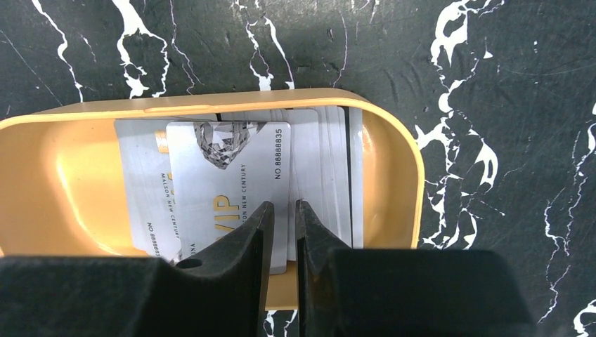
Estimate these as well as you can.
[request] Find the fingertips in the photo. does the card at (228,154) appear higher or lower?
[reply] higher
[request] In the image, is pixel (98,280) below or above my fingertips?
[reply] below
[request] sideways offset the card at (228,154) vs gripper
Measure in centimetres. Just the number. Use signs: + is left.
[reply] 2.4
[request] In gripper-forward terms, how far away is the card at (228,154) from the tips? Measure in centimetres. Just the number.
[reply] 1.5
